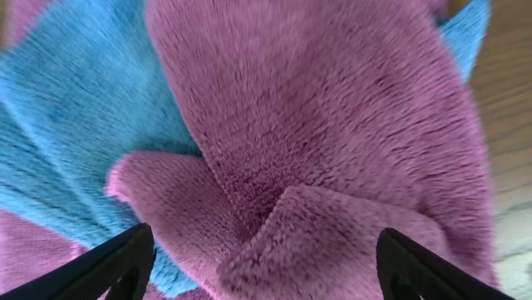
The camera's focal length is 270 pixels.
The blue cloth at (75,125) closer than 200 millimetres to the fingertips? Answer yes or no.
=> yes
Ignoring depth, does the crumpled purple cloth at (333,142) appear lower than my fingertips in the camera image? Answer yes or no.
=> no
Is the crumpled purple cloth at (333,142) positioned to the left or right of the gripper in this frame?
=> right
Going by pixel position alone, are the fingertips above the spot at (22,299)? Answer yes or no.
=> yes
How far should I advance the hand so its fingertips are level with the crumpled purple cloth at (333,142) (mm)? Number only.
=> 52
